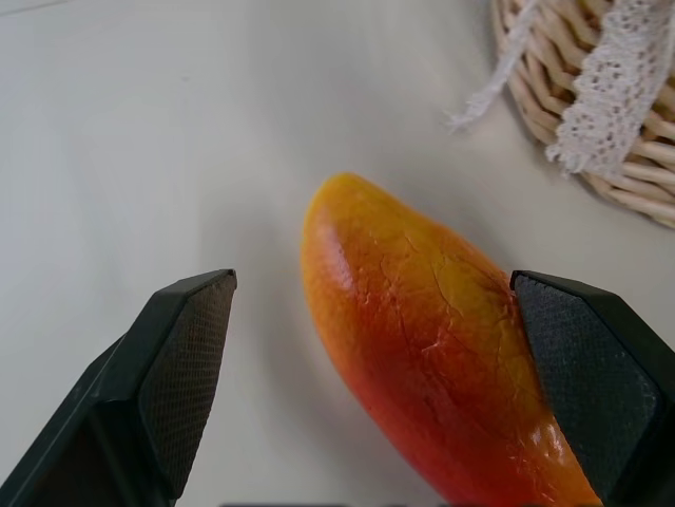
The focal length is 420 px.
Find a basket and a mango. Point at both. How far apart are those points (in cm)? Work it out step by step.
Basket: at (565, 31), depth ≈ 13.6 cm
Mango: at (416, 314), depth ≈ 9.5 cm
Gap across the image ≈ 10.5 cm
Depth gap = 13.6 - 9.5 = 4.1 cm
Distance = √(gap across the image² + depth gap²) = √(10.5² + 4.1²) = 11.3 cm
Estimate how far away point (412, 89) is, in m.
0.19
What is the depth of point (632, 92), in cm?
12.7
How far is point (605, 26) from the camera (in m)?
0.12
